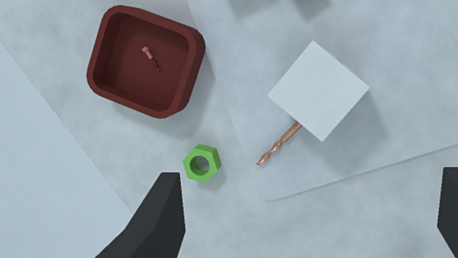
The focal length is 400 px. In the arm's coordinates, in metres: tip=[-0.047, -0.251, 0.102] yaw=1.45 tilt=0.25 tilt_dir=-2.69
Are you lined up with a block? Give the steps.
Block: pixel (318, 90)
Where the gripper would land: (324, 105)
Offset right in the picture: about -0.006 m
Offset up in the picture: about 0.012 m
Picture right, in the arm's axes = (cos(yaw), sin(yaw)) = (cos(1.45), sin(1.45)) = (0.121, 0.993)
Picture up, in the arm's axes = (-sin(yaw), cos(yaw)) = (-0.993, 0.121)
Move = offset right * picture right + offset up * picture up = -0.006 * (0.121, 0.993) + 0.012 * (-0.993, 0.121) = (-0.013, -0.005) m
Target = tip + move = (-0.047, -0.251) + (-0.013, -0.005) = (-0.060, -0.256) m
Distance to move = sqrt((-0.013)^2 + (-0.005)^2) = 0.014 m
Lined up (within 0.02 m)? 0.014 < 0.02, so yes
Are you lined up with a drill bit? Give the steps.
Drill bit: pixel (281, 142)
Where the gripper would land: (324, 105)
Offset right in the picture: about -0.045 m
Offset up in the picture: about -0.045 m
Picture right, in the arm's axes = (cos(yaw), sin(yaw)) = (cos(1.45), sin(1.45)) = (0.121, 0.993)
Picture up, in the arm's axes = (-sin(yaw), cos(yaw)) = (-0.993, 0.121)
Move = offset right * picture right + offset up * picture up = -0.045 * (0.121, 0.993) + (-0.045) * (-0.993, 0.121) = (0.039, -0.050) m
Target = tip + move = (-0.047, -0.251) + (0.039, -0.050) = (-0.008, -0.301) m
Distance to move = sqrt(0.039^2 + (-0.050)^2) = 0.063 m
Lined up (within 0.02 m)? 0.063 >= 0.02, so no
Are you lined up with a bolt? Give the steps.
Bolt: pixel (150, 57)
Where the gripper would land: (324, 105)
Offset right in the picture: about -0.174 m
Offset up in the picture: about 0.040 m
Picture right, in the arm's axes = (cos(yaw), sin(yaw)) = (cos(1.45), sin(1.45)) = (0.121, 0.993)
Picture up, in the arm's axes = (-sin(yaw), cos(yaw)) = (-0.993, 0.121)
Move = offset right * picture right + offset up * picture up = -0.174 * (0.121, 0.993) + 0.040 * (-0.993, 0.121) = (-0.061, -0.168) m
Target = tip + move = (-0.047, -0.251) + (-0.061, -0.168) = (-0.108, -0.419) m
Distance to move = sqrt((-0.061)^2 + (-0.168)^2) = 0.179 m
Lined up (within 0.02 m)? 0.179 >= 0.02, so no
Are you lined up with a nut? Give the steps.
Nut: pixel (195, 170)
Where the gripper would land: (324, 105)
Offset right in the picture: about -0.133 m
Offset up in the picture: about -0.075 m
Picture right, in the arm's axes = (cos(yaw), sin(yaw)) = (cos(1.45), sin(1.45)) = (0.121, 0.993)
Picture up, in the arm's axes = (-sin(yaw), cos(yaw)) = (-0.993, 0.121)
Move = offset right * picture right + offset up * picture up = -0.133 * (0.121, 0.993) + (-0.075) * (-0.993, 0.121) = (0.058, -0.141) m
Target = tip + move = (-0.047, -0.251) + (0.058, -0.141) = (0.011, -0.392) m
Distance to move = sqrt(0.058^2 + (-0.141)^2) = 0.152 m
Lined up (within 0.02 m)? 0.152 >= 0.02, so no
